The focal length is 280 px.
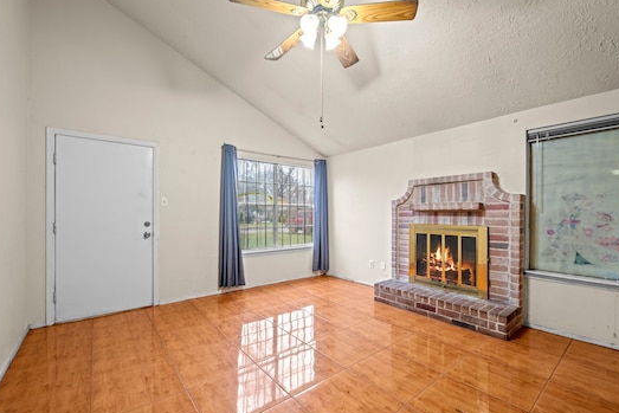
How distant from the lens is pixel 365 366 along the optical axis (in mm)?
2001

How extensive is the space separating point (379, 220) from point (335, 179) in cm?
116

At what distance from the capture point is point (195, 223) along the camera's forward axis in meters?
3.70

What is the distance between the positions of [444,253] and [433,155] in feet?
3.96

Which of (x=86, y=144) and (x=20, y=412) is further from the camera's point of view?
(x=86, y=144)

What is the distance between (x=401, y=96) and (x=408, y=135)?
0.73 metres

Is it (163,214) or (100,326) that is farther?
(163,214)

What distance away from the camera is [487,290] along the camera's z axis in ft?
9.51

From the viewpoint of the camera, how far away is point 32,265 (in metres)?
2.74

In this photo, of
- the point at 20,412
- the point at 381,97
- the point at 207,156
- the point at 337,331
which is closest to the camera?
the point at 20,412

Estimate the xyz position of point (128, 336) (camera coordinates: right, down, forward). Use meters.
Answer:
(-1.65, 1.20, 2.53)

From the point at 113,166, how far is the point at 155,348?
6.68 ft

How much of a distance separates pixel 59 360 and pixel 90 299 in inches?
38.2

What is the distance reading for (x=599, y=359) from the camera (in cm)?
209

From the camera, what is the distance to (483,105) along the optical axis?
9.47ft

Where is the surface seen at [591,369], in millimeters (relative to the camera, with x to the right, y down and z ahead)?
(2017, 1173, 1950)

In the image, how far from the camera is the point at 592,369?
1.95 metres

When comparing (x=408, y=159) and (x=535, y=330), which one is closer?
(x=535, y=330)

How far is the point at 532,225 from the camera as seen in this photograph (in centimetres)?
277

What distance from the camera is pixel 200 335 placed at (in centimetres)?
255

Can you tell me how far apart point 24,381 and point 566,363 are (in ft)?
12.5

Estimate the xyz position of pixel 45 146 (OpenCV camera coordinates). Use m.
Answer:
(-2.61, -0.59, 2.83)

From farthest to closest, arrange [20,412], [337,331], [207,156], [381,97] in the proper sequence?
[207,156] > [381,97] > [337,331] > [20,412]
